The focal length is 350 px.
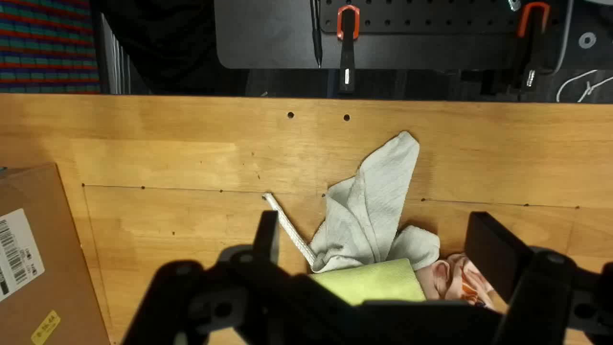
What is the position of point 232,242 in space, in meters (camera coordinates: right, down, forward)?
(-0.123, 0.111, 0.576)

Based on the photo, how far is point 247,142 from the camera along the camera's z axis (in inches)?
20.75

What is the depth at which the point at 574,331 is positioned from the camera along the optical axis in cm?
54.4

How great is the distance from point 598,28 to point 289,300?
22.16 inches

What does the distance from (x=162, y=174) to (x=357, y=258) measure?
1.085 ft

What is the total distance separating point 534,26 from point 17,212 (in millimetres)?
733

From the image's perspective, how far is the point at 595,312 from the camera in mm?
112

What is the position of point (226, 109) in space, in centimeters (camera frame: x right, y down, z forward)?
(-12.0, -9.7, 51.7)

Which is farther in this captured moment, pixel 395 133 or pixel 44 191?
pixel 44 191

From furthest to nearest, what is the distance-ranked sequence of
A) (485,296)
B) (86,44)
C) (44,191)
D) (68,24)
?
(86,44) > (68,24) > (44,191) > (485,296)

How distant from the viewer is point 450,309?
9.4 centimetres

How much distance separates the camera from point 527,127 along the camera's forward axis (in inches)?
18.67

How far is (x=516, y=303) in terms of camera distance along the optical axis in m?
0.087

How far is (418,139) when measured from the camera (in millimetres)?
497

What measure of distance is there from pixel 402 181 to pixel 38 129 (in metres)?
0.576

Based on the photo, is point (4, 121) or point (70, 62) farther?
point (70, 62)

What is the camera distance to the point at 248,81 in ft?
4.642

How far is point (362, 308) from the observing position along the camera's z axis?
96mm

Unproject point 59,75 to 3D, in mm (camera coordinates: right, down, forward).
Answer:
(-804, -319, 1137)

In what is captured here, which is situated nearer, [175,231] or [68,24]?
[175,231]

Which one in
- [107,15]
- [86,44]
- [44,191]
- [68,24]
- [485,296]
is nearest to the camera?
[485,296]

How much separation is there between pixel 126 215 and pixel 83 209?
0.253ft

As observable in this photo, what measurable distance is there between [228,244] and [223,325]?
47.9 cm
